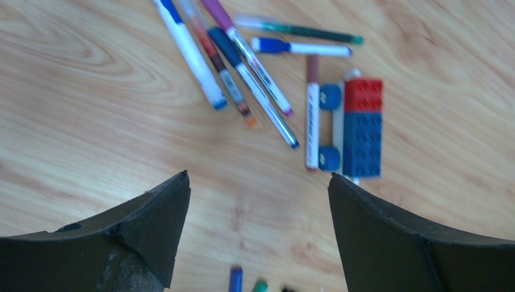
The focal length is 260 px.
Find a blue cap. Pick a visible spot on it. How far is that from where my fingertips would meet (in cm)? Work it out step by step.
Where the fingertips would meet: pixel (259, 179), depth ≈ 14.9 cm
Blue cap: pixel (265, 45), depth ≈ 25.2 cm
Forward = object depth - fingertip depth = 25.2 - 14.9 = 10.3 cm
Right of the fingertips ≈ 0.5 cm
Down from the fingertips ≈ -11.7 cm
Total distance = sqrt(forward^2 + right^2 + down^2) = sqrt(10.3^2 + 0.5^2 + (-11.7)^2) = 15.6 cm
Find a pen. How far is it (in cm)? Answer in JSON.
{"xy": [177, 28], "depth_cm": 22.6}
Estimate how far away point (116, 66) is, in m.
0.23
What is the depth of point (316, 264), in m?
0.30
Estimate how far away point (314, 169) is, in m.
0.29
